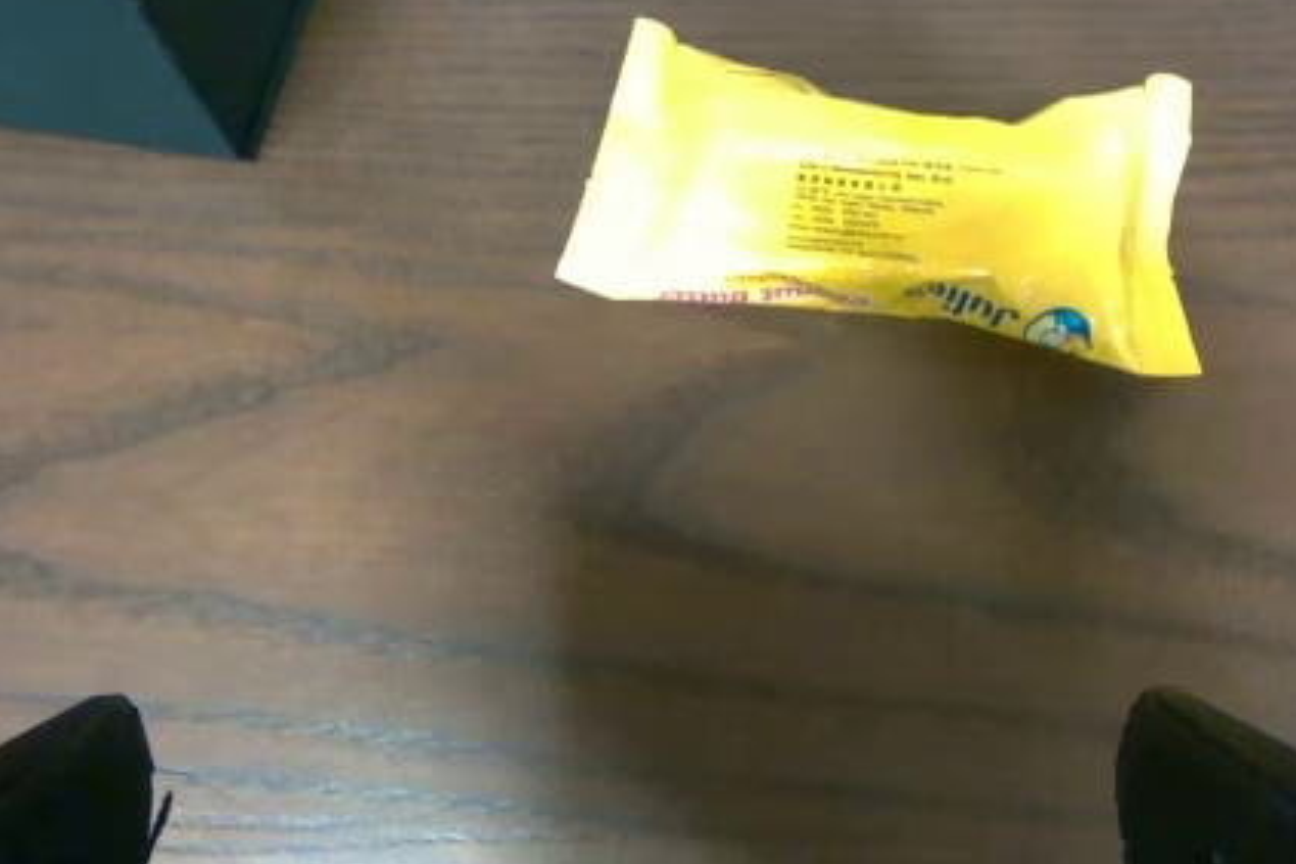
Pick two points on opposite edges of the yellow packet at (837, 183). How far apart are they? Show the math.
Actual size ≈ 12.0 cm
Opposite edges: (598, 154), (1169, 225)
Apparent size = √((1169 - 598)² + (225 - 154)²) = 575 px
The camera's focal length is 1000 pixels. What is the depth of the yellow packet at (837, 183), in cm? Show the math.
Distance = focal length × actual size / apparent size = 1000 × 12.0 / 575 = 20.9 cm
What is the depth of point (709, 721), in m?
0.190
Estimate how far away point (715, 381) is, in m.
0.213
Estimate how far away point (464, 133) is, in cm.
23.4
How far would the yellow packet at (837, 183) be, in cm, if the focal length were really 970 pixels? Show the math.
Distance = focal length × actual size / apparent size = 970 × 12.0 / 575 = 20.2 cm
